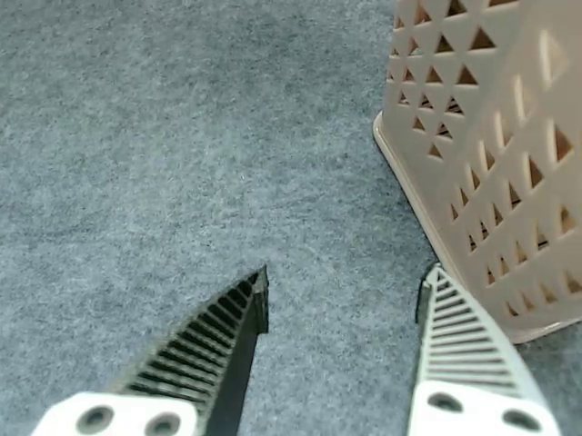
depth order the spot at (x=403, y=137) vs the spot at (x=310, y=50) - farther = the spot at (x=310, y=50)
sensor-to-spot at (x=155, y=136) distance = 0.26 m
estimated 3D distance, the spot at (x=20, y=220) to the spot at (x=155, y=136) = 0.09 m
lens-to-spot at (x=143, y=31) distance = 0.30 m
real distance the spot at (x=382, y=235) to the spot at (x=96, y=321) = 0.16 m
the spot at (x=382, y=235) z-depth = 0.22 m
